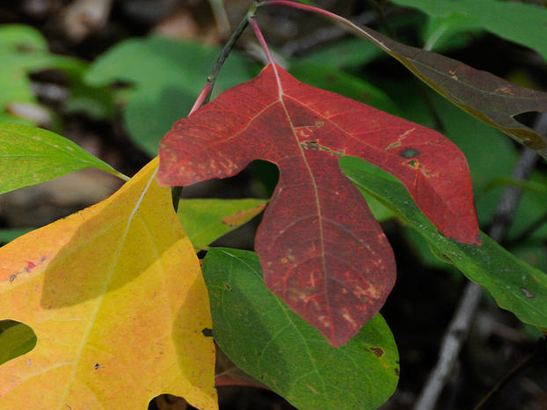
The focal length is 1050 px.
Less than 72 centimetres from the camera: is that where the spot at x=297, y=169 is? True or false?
true

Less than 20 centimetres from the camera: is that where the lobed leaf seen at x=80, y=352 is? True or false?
false

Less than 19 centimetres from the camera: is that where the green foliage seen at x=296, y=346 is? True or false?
false

